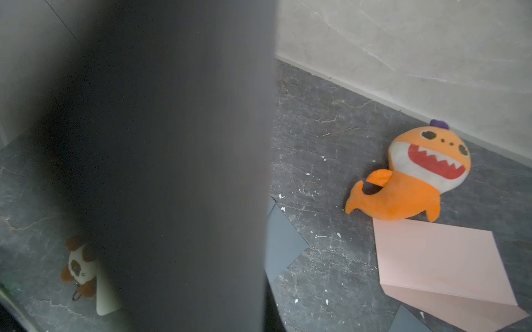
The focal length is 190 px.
- Sideways, where's the orange shark toy @ <429, 156> compared to the fingertips? [mm]
- Right by 293 mm.
- Estimate the left/right move needed to align the gripper with the envelope @ <442, 271>. [mm]
- Right by 324 mm.
- How far forward along the tool axis does the orange shark toy @ <429, 156> sit relative to the gripper's fingertips? [mm]
- Approx. 231 mm.
- if the hand moves 220 mm straight ahead, does it still fall short of the envelope @ <442, 271>
- No.
